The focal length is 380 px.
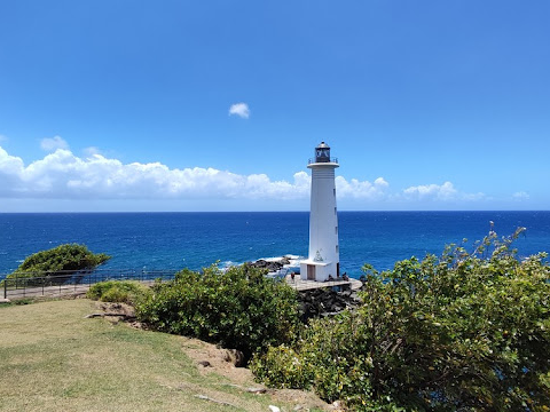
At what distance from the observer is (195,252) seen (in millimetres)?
57483

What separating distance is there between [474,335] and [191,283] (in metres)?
8.66

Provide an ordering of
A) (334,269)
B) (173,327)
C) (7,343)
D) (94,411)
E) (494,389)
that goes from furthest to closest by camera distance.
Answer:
(334,269) > (173,327) > (7,343) > (494,389) > (94,411)

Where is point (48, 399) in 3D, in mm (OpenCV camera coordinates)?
(-3872, 3326, 6242)

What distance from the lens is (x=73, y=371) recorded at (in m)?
7.63

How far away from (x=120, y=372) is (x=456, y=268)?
7.73m

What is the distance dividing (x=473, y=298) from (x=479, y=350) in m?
1.10

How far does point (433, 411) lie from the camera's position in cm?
805

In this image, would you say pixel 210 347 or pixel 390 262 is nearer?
pixel 210 347

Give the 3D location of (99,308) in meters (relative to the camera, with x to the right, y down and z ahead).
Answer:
(-6.53, 3.81, 13.63)

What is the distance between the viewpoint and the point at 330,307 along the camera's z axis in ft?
71.2

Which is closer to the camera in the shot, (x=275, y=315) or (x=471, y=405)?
(x=471, y=405)

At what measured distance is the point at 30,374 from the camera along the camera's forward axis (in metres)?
7.25

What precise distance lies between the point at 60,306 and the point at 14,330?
3287mm

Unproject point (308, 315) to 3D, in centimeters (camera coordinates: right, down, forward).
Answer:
(176, 584, 2019)

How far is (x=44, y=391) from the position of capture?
6.55 metres

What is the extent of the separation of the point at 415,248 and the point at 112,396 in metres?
58.9

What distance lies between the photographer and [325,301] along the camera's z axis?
22351 mm

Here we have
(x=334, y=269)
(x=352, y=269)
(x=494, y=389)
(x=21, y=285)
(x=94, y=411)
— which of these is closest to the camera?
(x=94, y=411)

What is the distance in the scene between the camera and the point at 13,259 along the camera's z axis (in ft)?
166

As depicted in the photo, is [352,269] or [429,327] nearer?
[429,327]

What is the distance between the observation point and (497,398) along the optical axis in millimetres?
7364

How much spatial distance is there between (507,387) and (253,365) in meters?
5.66
